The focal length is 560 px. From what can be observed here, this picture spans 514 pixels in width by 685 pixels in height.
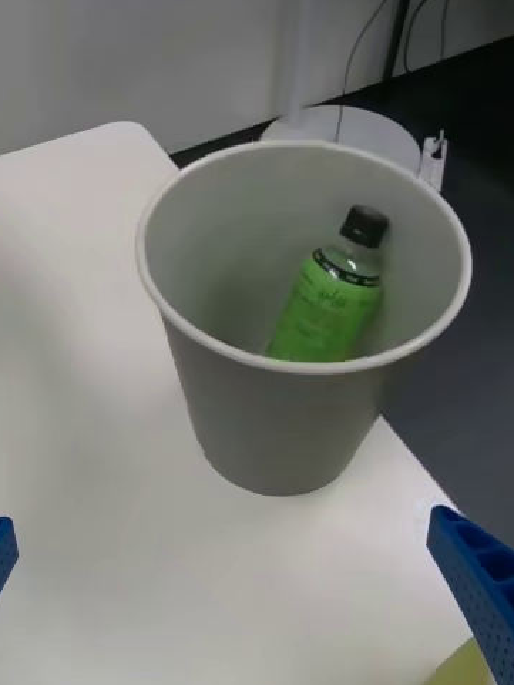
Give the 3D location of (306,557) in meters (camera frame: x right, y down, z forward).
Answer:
(0.041, 0.178, 0.458)

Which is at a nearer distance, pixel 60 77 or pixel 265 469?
pixel 265 469

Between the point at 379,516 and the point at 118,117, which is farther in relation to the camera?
the point at 118,117

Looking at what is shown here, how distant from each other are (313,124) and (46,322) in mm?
1763

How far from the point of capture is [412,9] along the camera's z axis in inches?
84.82

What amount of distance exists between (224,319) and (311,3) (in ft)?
5.704

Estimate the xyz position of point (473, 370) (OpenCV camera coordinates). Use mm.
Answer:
(565, 76, 1493)

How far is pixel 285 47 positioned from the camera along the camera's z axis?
197.1cm

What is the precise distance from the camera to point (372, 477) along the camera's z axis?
0.506 m

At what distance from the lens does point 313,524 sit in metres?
0.476

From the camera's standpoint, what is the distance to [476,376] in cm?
148.0

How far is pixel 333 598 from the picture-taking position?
43.9 centimetres

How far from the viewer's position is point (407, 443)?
134.9 cm

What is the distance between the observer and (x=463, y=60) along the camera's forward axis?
2.546 m

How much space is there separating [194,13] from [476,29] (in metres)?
1.378

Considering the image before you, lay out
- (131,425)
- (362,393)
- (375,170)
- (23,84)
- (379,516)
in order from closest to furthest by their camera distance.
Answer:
(362,393), (375,170), (379,516), (131,425), (23,84)

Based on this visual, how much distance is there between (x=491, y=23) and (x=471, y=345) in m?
1.692

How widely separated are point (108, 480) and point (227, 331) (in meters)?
0.173

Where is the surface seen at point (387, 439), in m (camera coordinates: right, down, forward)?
(0.123, 0.092, 0.531)

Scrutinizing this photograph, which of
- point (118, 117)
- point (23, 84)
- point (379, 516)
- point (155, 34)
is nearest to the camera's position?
point (379, 516)

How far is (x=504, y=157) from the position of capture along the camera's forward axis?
6.890 ft

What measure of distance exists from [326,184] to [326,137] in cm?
175.0

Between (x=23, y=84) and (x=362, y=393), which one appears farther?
(x=23, y=84)
